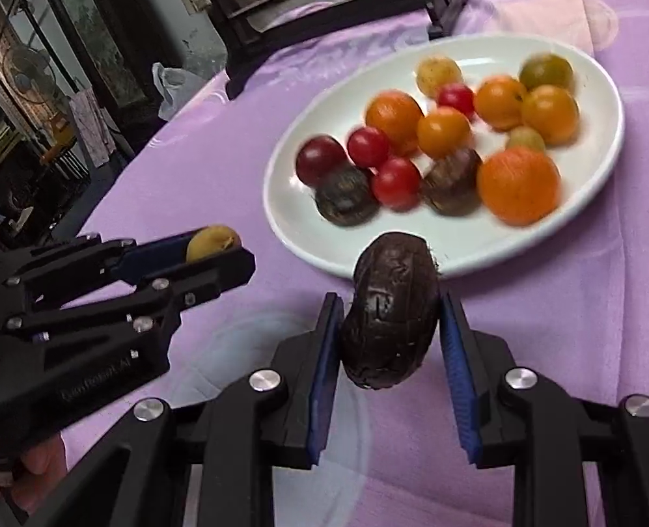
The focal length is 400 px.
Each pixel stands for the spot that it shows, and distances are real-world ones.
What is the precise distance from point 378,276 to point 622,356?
0.12 metres

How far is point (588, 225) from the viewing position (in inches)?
6.88

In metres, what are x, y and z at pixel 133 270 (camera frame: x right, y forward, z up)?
(-0.090, 0.173, -0.006)

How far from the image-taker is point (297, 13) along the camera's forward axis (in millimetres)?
645

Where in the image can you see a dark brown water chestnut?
(390, 312)

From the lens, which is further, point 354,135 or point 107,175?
point 107,175

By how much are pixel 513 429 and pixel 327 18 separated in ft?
1.81

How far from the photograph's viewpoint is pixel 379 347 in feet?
0.34

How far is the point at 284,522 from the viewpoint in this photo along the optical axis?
16.9cm

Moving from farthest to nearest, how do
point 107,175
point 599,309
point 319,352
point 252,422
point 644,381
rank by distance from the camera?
point 107,175 > point 599,309 > point 644,381 > point 319,352 > point 252,422

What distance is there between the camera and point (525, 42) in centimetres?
25.8

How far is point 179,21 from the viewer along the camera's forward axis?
137.6 centimetres

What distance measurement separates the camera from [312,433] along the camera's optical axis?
0.247 feet

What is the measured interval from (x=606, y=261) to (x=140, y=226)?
0.45 metres

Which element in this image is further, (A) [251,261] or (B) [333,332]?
(A) [251,261]

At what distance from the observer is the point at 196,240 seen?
0.18 m

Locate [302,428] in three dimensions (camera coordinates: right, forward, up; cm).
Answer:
(-0.5, 7.5, -3.3)

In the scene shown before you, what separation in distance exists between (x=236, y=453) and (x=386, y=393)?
5.28 inches
